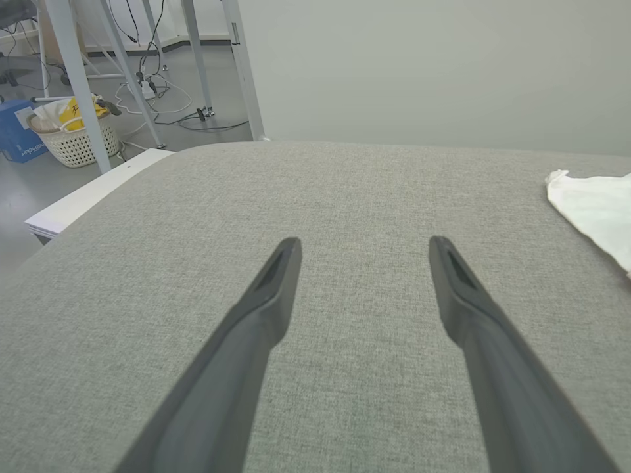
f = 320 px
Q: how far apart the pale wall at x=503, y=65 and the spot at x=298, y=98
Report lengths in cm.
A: 36.4
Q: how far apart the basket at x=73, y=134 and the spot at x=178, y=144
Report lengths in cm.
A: 33.1
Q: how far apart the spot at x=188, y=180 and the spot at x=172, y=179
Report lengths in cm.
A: 2.3
